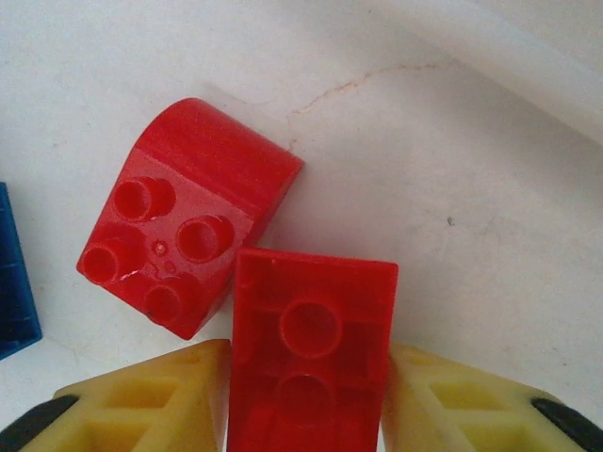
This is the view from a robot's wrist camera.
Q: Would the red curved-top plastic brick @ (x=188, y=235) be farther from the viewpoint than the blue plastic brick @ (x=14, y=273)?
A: nope
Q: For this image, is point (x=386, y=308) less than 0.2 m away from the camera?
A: yep
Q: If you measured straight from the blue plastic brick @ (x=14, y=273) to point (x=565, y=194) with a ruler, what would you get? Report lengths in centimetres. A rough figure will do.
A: 15 cm
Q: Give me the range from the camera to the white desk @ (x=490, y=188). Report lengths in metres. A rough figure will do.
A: 0.09 m
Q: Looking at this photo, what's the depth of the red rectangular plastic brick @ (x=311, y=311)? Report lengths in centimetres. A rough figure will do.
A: 7 cm
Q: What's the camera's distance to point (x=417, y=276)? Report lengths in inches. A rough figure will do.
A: 4 in
